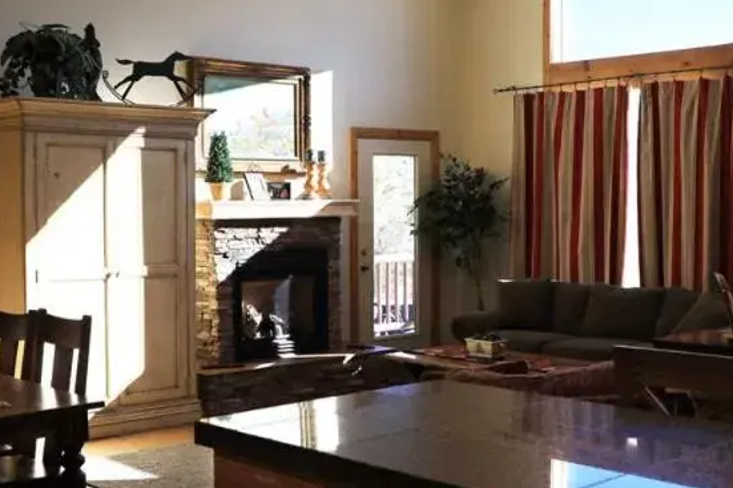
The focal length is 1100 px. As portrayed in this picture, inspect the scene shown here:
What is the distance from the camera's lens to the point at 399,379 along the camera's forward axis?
7.72 meters

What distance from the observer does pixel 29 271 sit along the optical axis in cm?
609

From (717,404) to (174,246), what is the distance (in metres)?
3.94

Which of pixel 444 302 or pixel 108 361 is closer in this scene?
pixel 108 361

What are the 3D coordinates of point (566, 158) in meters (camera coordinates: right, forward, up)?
(1.55, 8.58, 0.66)

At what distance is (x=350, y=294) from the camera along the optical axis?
8773 millimetres

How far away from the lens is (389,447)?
2339mm

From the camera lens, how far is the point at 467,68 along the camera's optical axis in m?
9.47

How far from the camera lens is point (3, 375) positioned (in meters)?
4.34

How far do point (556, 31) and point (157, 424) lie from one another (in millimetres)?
4480

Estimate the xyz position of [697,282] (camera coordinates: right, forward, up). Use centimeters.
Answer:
(235, 780, -27)

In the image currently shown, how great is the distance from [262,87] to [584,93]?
2.45 meters

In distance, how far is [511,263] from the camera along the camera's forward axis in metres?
9.08

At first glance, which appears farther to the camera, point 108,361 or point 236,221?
point 236,221

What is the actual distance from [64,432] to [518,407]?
5.51ft

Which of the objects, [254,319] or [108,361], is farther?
[254,319]

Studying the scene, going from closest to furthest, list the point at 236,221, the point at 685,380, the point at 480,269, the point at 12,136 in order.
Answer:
the point at 685,380 → the point at 12,136 → the point at 236,221 → the point at 480,269

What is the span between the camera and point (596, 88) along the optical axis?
330 inches

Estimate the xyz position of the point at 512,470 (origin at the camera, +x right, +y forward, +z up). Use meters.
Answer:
(0.29, 2.15, -0.44)

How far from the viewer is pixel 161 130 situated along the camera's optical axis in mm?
6725

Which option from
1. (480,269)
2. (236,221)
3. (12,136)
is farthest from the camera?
(480,269)

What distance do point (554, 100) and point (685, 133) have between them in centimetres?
122

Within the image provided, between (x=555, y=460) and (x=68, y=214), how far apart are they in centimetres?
459
